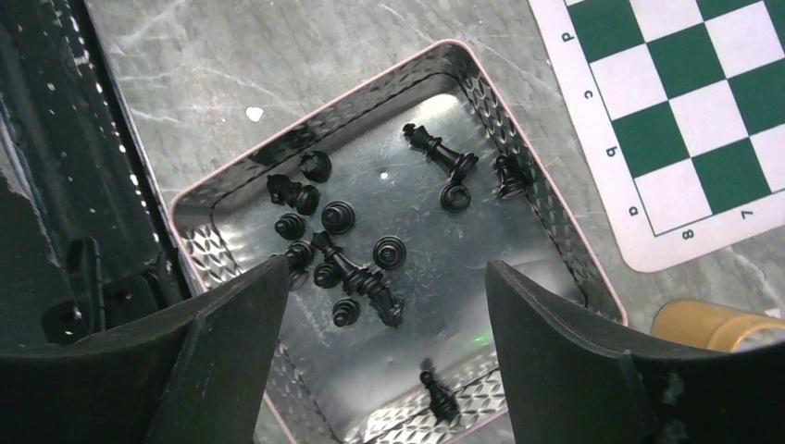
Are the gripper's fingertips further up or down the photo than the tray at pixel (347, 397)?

In the photo, the gripper's fingertips appear further up.

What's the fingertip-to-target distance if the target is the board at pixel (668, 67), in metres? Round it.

approx 0.22m

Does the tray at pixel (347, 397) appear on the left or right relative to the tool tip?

Left, as far as I can tell.

